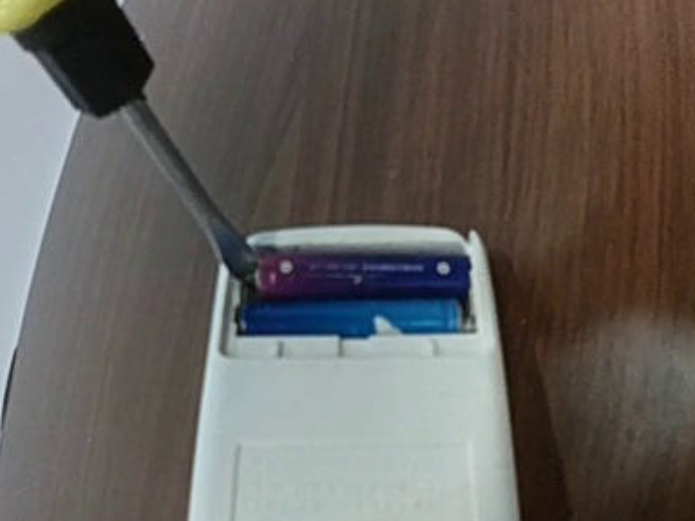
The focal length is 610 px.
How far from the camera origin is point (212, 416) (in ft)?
0.321

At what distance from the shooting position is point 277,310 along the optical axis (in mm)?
113

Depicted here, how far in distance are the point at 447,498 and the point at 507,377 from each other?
0.036m

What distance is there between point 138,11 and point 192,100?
0.273 metres

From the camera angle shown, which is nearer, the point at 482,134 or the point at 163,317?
the point at 482,134

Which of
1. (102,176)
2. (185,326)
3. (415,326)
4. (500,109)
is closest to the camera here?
(415,326)

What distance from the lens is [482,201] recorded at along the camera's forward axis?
13.6 centimetres

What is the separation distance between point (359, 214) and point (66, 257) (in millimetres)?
339

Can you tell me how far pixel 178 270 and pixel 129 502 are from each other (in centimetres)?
10.2

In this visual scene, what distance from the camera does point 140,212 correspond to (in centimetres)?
31.6

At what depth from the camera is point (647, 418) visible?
92 millimetres

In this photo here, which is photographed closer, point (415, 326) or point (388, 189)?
point (415, 326)

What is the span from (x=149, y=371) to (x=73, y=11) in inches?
8.20

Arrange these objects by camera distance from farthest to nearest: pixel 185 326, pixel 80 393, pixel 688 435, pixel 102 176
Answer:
1. pixel 102 176
2. pixel 80 393
3. pixel 185 326
4. pixel 688 435

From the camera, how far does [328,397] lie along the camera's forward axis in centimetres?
9.9

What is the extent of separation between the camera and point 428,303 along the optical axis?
0.114m

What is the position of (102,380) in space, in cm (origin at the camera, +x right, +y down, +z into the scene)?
(-12.8, 6.1, 29.5)

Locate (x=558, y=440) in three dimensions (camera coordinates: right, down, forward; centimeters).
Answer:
(3.9, 3.3, 10.4)

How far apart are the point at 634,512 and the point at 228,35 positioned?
0.281 metres

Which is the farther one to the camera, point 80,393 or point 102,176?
point 102,176

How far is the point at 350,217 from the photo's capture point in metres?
0.171

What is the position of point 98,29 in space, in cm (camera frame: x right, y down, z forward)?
(-3.1, -2.9, 6.8)

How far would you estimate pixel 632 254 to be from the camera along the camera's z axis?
0.103 metres
